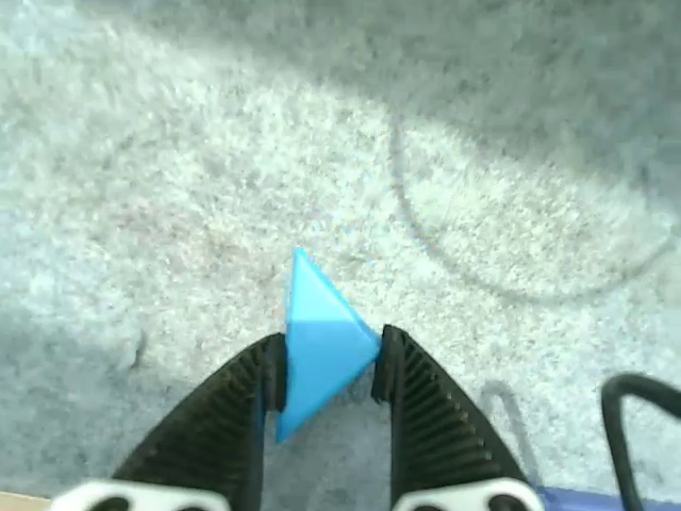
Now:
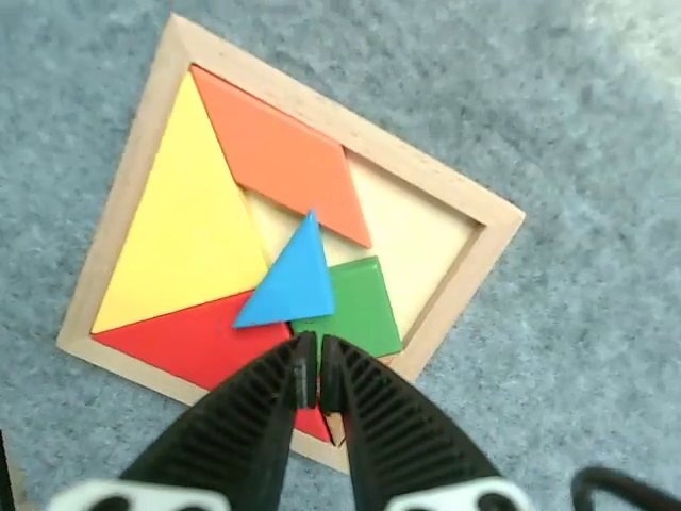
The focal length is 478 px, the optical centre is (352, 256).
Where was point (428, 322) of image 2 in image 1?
out of view
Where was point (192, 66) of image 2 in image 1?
out of view
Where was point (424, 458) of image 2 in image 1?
on the gripper
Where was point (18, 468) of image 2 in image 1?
out of view
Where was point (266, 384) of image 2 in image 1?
on the gripper
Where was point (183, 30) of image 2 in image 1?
out of view
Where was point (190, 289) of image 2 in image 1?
out of view
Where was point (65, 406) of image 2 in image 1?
out of view
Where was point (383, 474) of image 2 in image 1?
on the gripper
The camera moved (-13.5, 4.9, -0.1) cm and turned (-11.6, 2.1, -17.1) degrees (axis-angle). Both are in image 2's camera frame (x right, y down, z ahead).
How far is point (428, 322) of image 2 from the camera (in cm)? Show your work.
In image 1: out of view, so can't triangulate
Estimated depth ≈ 17.1 cm
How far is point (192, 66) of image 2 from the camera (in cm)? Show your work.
In image 1: out of view, so can't triangulate
Estimated depth ≈ 14.0 cm
